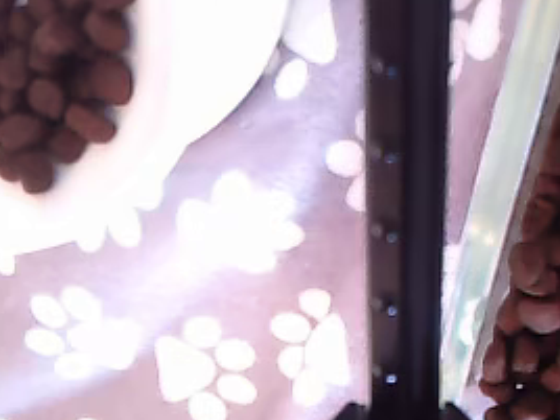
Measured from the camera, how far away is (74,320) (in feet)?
0.908

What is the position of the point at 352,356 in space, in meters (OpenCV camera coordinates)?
(0.019, 0.038, 0.244)

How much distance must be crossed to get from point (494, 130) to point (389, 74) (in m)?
0.121

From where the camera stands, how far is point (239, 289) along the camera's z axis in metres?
0.259

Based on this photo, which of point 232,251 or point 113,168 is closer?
point 113,168

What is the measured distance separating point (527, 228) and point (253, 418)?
0.122m

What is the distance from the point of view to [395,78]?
0.308 feet

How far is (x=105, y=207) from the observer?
0.196 metres

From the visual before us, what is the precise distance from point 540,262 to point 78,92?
101mm

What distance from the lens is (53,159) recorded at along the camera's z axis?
0.207 m

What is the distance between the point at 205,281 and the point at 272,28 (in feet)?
0.246

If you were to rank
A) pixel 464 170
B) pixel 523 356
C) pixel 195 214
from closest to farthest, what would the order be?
pixel 523 356
pixel 464 170
pixel 195 214

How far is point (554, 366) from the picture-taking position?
0.620ft

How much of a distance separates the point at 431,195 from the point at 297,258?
15.1 cm

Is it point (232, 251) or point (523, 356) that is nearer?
point (523, 356)

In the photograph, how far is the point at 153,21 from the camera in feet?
0.601

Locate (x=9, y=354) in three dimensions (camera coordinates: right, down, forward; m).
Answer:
(-0.080, 0.043, 0.291)

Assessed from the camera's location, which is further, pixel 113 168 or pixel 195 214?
pixel 195 214

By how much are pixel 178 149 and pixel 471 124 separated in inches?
2.72

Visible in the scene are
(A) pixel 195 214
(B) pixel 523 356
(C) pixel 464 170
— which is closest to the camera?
(B) pixel 523 356

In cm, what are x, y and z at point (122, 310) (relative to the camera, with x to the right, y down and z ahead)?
(-4.4, 2.8, 27.1)

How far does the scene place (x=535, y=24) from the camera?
0.198 m

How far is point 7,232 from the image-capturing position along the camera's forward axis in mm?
211
